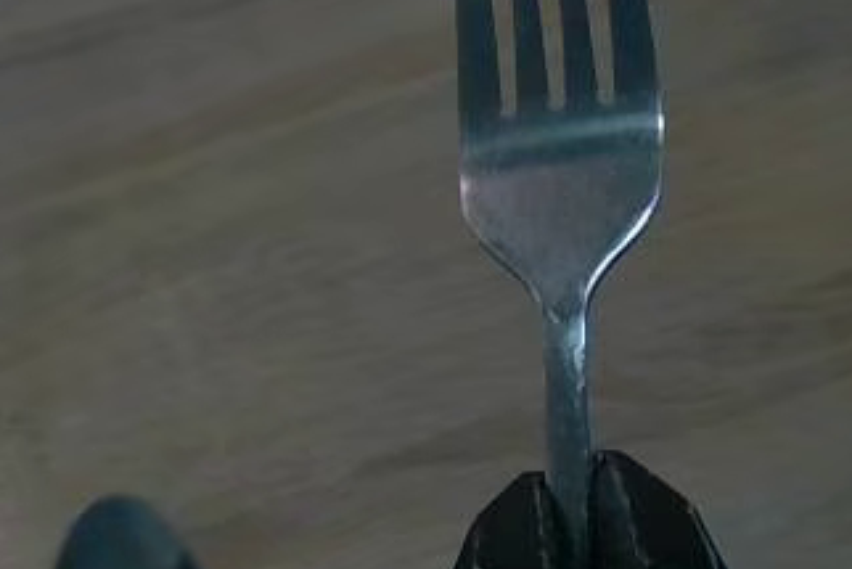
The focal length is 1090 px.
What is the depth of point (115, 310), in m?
0.330
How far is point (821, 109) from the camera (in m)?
0.376
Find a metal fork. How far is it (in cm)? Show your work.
Position in the image: (559, 181)
Edge pixels: (460, 171), (659, 165)
Size in the image = √((659 - 460)² + (171 - 165)²) = 199 px
Real size ≈ 2.4 cm
Distance = focal length × real size / size in the image = 1090 × 2.4 / 199 = 13.1 cm
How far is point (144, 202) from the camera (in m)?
0.362
